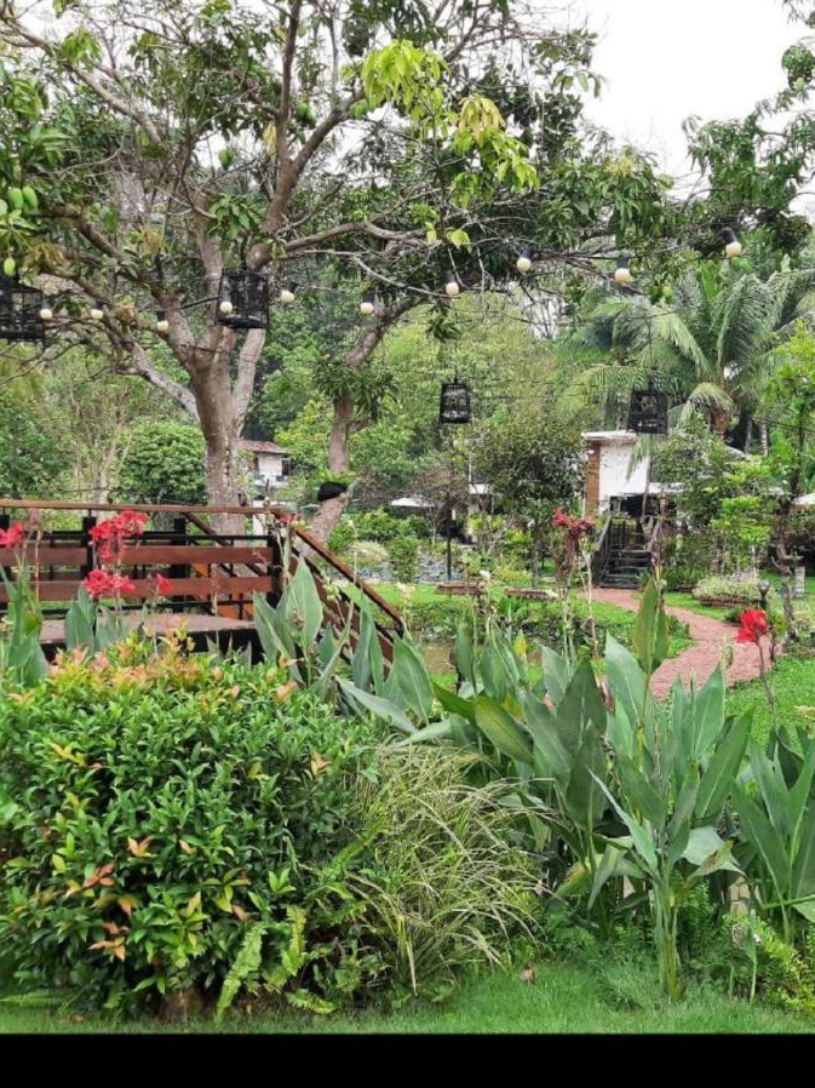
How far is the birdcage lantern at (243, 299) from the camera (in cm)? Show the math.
Edges: (244, 268), (244, 331)
True size ≈ 27.7 cm
Size in pixels = 331 − 268 = 63 px
Focal length ≈ 1100 px
Distance from the camera = focal length × true size / size in pixels = 1100 × 27.7 / 63 = 483.7 cm
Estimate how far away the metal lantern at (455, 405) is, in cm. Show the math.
Edges: (455, 379), (455, 425)
True size ≈ 29.7 cm
Size in pixels = 425 − 379 = 46 px
Distance from the camera = focal length × true size / size in pixels = 1100 × 29.7 / 46 = 710.2 cm
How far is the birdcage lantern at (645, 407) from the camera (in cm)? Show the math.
Edges: (648, 386), (648, 434)
True size ≈ 34.4 cm
Size in pixels = 434 − 386 = 48 px
Distance from the camera = focal length × true size / size in pixels = 1100 × 34.4 / 48 = 788.3 cm
